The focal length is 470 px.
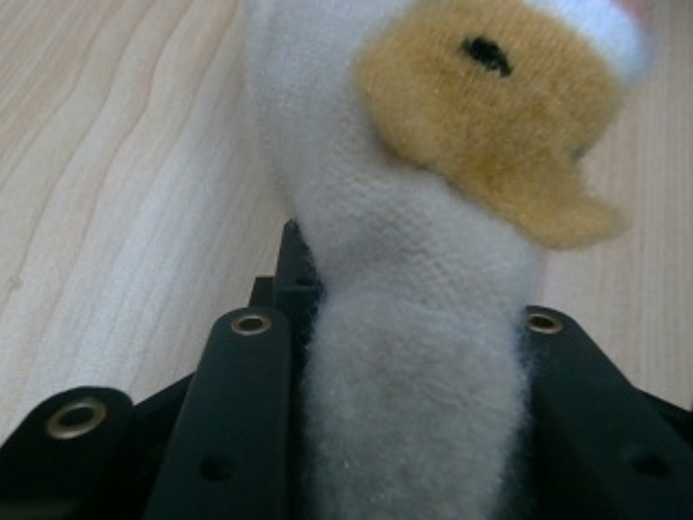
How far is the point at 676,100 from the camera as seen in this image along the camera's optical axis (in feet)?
0.621

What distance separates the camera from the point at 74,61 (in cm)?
16.8

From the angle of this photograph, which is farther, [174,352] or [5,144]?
[5,144]

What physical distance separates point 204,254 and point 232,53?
84 millimetres

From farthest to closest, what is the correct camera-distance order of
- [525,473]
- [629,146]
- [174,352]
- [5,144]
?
[629,146]
[5,144]
[174,352]
[525,473]

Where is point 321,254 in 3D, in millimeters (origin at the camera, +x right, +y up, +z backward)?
(-4, 1, -81)

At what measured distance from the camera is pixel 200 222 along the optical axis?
14.6 centimetres

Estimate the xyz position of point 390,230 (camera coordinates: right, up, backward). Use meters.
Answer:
(0.007, 0.004, -0.072)

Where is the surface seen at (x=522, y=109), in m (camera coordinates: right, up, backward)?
(0.026, 0.022, -0.069)

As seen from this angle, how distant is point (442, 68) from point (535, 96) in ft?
0.046

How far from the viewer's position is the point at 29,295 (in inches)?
5.17

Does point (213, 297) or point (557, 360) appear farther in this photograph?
point (213, 297)

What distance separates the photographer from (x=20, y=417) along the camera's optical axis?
119 mm

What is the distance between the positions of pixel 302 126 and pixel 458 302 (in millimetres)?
41

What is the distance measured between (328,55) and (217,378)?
5.6 cm

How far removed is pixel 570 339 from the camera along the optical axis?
0.259ft

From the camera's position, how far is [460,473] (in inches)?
2.44

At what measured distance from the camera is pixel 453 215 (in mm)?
71

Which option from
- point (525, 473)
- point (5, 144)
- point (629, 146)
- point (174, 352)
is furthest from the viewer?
point (629, 146)

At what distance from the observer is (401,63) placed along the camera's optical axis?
0.070 meters

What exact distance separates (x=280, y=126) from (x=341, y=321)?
4.0cm

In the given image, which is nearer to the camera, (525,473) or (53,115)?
(525,473)
